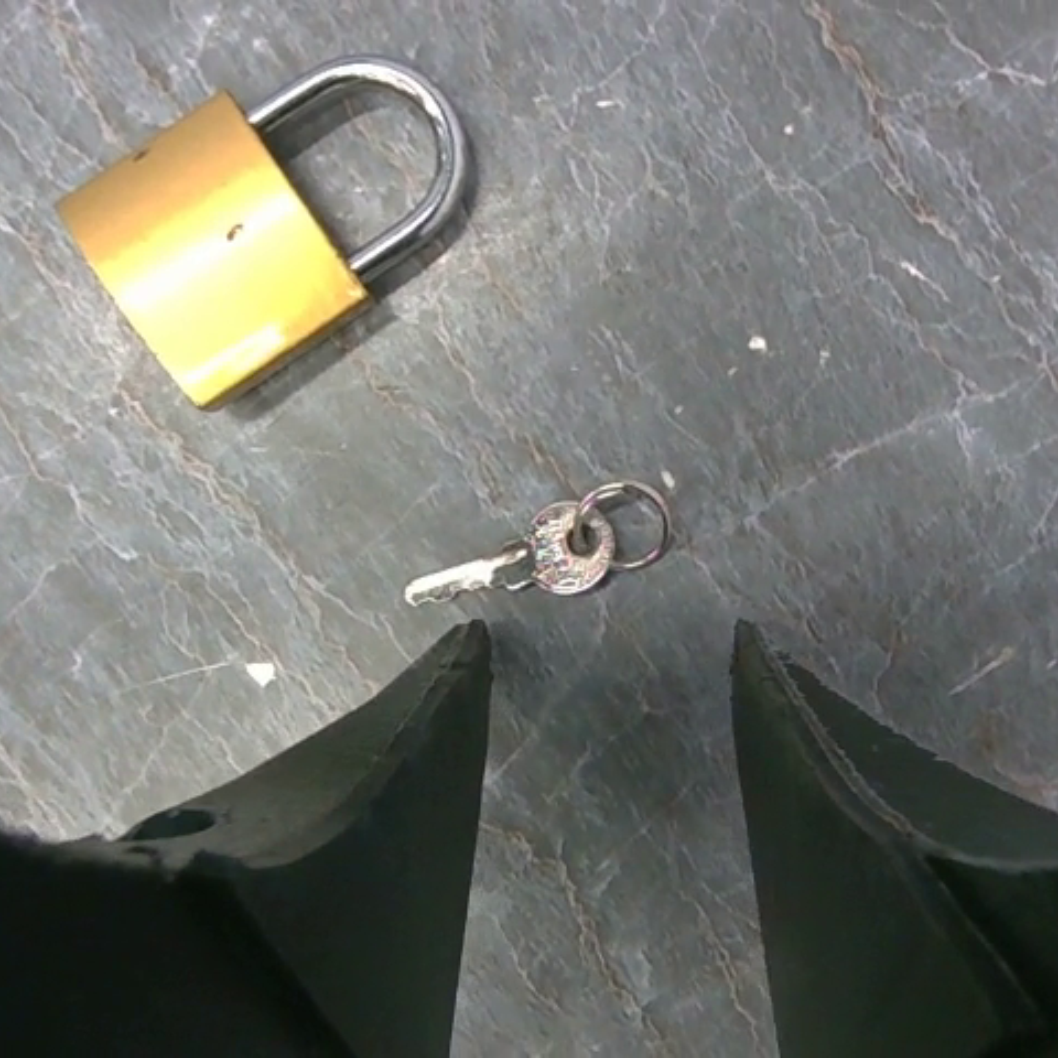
Q: If the brass padlock gets towed away from the middle of the image, which side goes first, right or left?
A: Left
Q: After turning this image 90 degrees to the left, is the brass padlock in the bottom or top half?
A: Bottom
